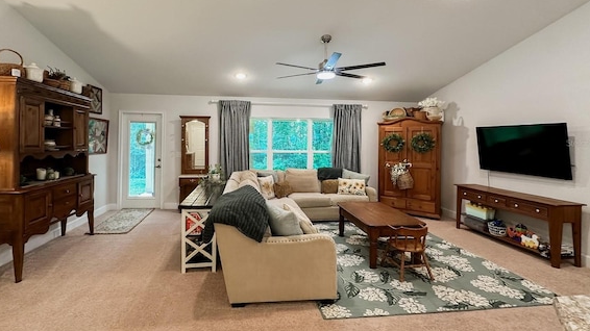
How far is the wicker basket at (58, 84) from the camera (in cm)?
325.4
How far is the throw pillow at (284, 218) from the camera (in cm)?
244.1
